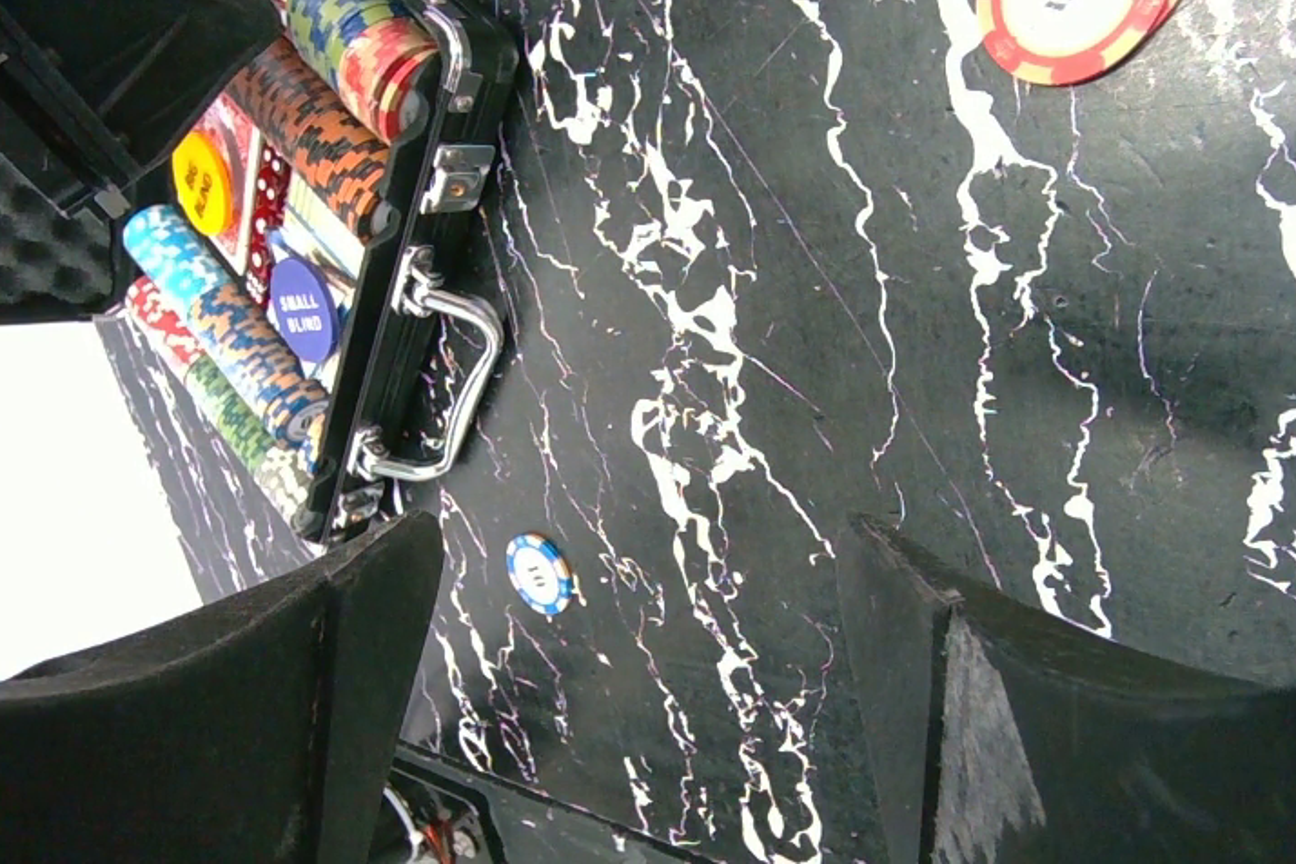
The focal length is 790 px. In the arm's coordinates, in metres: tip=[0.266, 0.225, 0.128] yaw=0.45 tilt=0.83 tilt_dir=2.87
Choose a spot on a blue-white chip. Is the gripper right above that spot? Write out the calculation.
Blue-white chip: at (536, 565)
Spot straight below the gripper: (886, 388)
Gap right in the picture ≈ -0.157 m
Gap up in the picture ≈ -0.114 m
Picture right, in the arm's axes = (cos(yaw), sin(yaw)) = (cos(0.45), sin(0.45)) = (0.900, 0.435)
Picture up, in the arm's axes = (-sin(yaw), cos(yaw)) = (-0.435, 0.900)
Move = gap right × picture right + gap up × picture up = -0.157 × (0.900, 0.435) + (-0.114) × (-0.435, 0.900) = (-0.092, -0.171) m
Target = tip + move = (0.266, 0.225) + (-0.092, -0.171) = (0.174, 0.054) m
Length of the move = √((-0.092)² + (-0.171)²) = 0.194 m
Lined up (within 0.02 m)? 0.194 ≥ 0.02, so no
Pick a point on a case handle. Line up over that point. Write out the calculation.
Case handle: at (425, 300)
Spot straight below the gripper: (886, 388)
Gap right in the picture ≈ -0.175 m
Gap up in the picture ≈ 0.010 m
Picture right, in the arm's axes = (cos(yaw), sin(yaw)) = (cos(0.45), sin(0.45)) = (0.900, 0.435)
Picture up, in the arm's axes = (-sin(yaw), cos(yaw)) = (-0.435, 0.900)
Move = gap right × picture right + gap up × picture up = -0.175 × (0.900, 0.435) + 0.010 × (-0.435, 0.900) = (-0.162, -0.067) m
Target = tip + move = (0.266, 0.225) + (-0.162, -0.067) = (0.104, 0.158) m
Length of the move = √((-0.162)² + (-0.067)²) = 0.175 m
Lined up before moving (within 0.02 m)? 0.175 ≥ 0.02, so no
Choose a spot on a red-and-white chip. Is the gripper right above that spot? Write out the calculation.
Red-and-white chip: at (1060, 37)
Spot straight below the gripper: (886, 388)
Gap right in the picture ≈ 0.035 m
Gap up in the picture ≈ 0.091 m
Picture right, in the arm's axes = (cos(yaw), sin(yaw)) = (cos(0.45), sin(0.45)) = (0.900, 0.435)
Picture up, in the arm's axes = (-sin(yaw), cos(yaw)) = (-0.435, 0.900)
Move = gap right × picture right + gap up × picture up = 0.035 × (0.900, 0.435) + 0.091 × (-0.435, 0.900) = (-0.008, 0.097) m
Target = tip + move = (0.266, 0.225) + (-0.008, 0.097) = (0.258, 0.322) m
Length of the move = √((-0.008)² + 0.097²) = 0.097 m
Lined up (within 0.02 m)? 0.097 ≥ 0.02, so no
